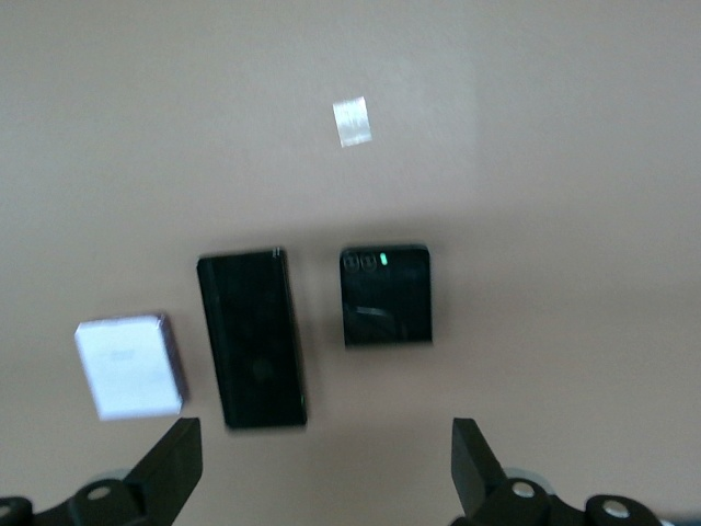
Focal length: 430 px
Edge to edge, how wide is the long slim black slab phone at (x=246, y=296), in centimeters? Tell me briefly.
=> 7.3 centimetres wide.
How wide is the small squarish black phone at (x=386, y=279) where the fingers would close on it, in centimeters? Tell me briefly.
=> Close to 6.8 centimetres.
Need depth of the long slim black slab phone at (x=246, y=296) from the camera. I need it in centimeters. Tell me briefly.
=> 34.0 centimetres or so.
